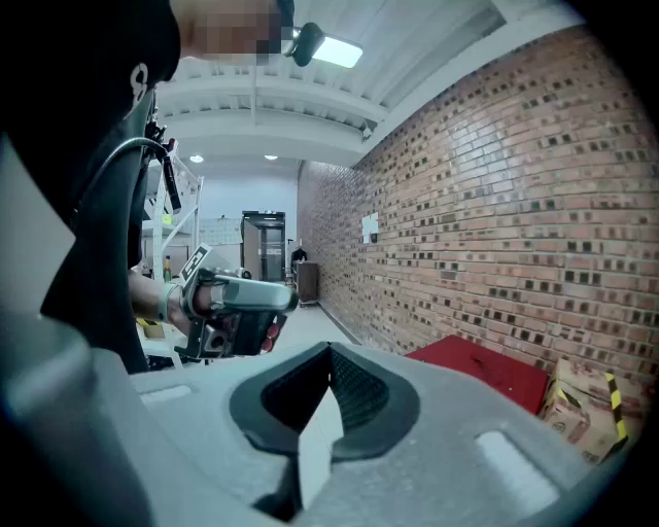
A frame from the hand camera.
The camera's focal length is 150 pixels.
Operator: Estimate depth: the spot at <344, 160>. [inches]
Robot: About 72.4 inches from the camera.
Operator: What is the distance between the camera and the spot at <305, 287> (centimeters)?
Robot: Its depth is about 348.4 centimeters.
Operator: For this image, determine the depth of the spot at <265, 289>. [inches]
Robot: 6.0 inches.
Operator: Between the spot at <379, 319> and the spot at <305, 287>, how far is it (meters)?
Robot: They're about 2.229 meters apart.
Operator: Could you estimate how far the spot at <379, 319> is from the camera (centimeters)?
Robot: 153.2 centimeters or so.
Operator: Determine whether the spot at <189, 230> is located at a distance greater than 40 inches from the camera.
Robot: yes
